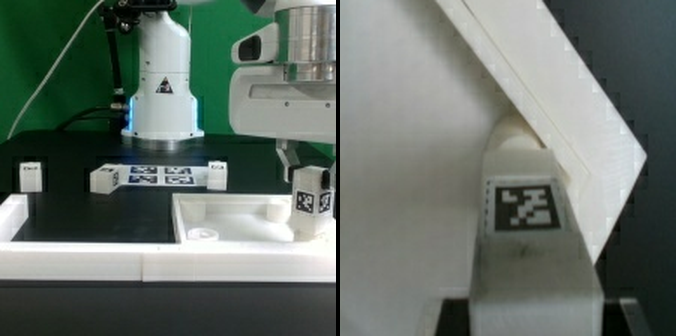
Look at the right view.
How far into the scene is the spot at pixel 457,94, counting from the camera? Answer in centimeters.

15.0

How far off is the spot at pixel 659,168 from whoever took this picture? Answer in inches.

6.6

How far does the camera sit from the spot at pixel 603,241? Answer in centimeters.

14.1

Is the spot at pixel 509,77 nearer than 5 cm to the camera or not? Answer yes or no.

no

